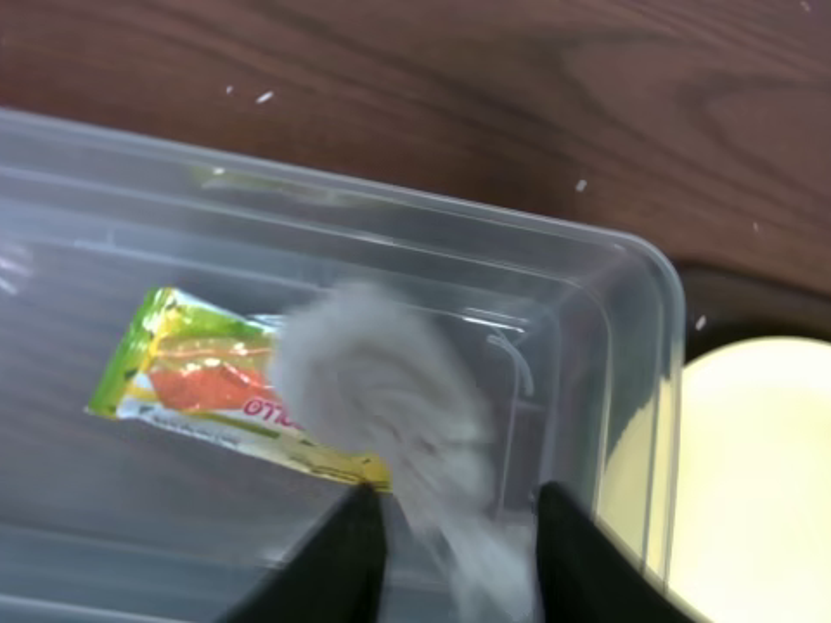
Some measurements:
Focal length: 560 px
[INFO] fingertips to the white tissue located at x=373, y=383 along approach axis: 122 millimetres.
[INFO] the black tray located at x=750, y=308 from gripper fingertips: 236 millimetres.
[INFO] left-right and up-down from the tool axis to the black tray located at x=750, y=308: Right by 147 millimetres, down by 47 millimetres.
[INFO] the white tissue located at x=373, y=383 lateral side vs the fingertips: Left.
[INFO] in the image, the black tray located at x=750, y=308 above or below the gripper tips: Above.
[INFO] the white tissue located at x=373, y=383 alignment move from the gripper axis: Left by 32 millimetres, down by 54 millimetres.
